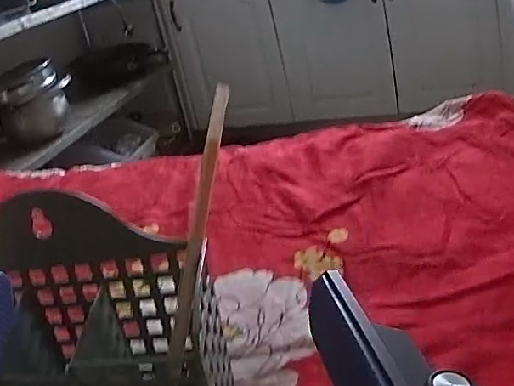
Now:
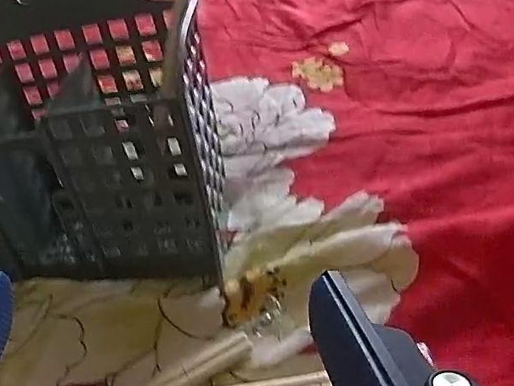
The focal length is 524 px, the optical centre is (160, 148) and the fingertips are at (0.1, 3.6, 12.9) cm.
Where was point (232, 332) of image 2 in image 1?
out of view
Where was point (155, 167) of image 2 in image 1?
out of view
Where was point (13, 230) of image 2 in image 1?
out of view
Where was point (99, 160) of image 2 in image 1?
out of view
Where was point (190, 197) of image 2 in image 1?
out of view
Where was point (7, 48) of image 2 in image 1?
[28, 273]
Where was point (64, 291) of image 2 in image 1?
out of view
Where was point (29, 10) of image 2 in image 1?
[49, 244]
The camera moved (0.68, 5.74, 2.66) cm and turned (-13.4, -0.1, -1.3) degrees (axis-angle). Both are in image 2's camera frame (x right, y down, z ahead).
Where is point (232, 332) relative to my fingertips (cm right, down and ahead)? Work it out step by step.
Match in image 1: out of view, so can't triangulate
Depth by eye ≈ 22.5 cm
Right of the camera ≈ 3.2 cm
Down from the camera ≈ 8.3 cm
From the fingertips = (right, down, depth) − fingertips = (3.2, 8.3, 22.5) − (0.1, 3.6, 12.9) = (3.1, 4.7, 9.6) cm
Would the fingertips close on that exact spot? no
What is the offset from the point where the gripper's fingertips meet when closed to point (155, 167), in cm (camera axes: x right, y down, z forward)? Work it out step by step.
Match in image 1: out of view, so can't triangulate
Depth by eye ≈ 21.8 cm
Right of the camera = (x − centre x) × depth / focal length = (155 − 160) × 21.8 / 524 = -0.2 cm
Down from the camera = (y − centre y) × depth / focal length = (167 − 148) × 21.8 / 524 = 0.8 cm
From the fingertips = (right, down, depth) − fingertips = (-0.2, 0.8, 21.8) − (0.1, 3.6, 12.9) = (-0.3, -2.8, 8.9) cm
Would the fingertips close on that exact spot? no
